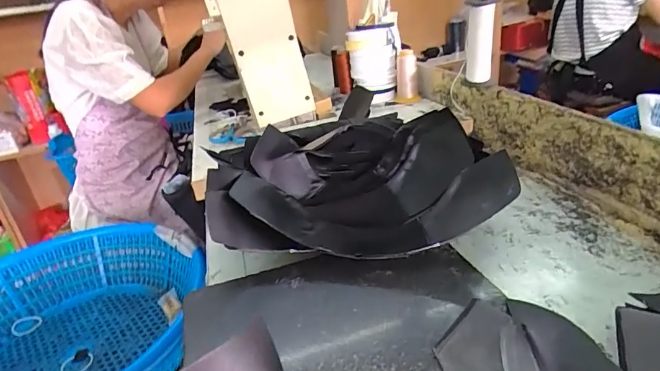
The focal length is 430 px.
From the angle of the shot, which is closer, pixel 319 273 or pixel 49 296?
pixel 319 273

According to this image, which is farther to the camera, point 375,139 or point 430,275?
point 375,139

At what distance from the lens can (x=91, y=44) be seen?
3.251 feet

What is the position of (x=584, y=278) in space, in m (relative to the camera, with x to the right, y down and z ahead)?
(0.272, 0.099, 0.462)

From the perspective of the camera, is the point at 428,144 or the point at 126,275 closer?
the point at 428,144

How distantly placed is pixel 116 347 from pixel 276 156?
560 millimetres

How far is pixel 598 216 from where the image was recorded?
56.8cm

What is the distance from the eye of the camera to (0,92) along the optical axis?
178.3cm

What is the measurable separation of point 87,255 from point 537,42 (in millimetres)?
2179

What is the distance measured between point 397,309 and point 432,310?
3.2 centimetres

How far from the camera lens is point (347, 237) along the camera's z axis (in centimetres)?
50.4

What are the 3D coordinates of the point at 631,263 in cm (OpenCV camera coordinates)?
(33.1, 8.6, 47.5)

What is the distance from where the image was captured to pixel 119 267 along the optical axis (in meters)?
1.010

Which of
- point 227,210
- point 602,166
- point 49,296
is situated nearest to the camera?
point 227,210

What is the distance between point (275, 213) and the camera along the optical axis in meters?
0.498

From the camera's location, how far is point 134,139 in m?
1.163

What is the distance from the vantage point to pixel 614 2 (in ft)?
4.993

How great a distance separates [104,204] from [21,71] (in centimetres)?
101.6

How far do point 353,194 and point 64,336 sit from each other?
28.79 inches

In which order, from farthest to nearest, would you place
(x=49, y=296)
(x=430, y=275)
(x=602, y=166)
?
(x=49, y=296), (x=602, y=166), (x=430, y=275)

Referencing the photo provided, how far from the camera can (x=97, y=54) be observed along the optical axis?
1000 mm

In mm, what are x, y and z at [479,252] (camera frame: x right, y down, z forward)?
(184, 83, 532)

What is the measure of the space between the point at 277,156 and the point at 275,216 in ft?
0.328
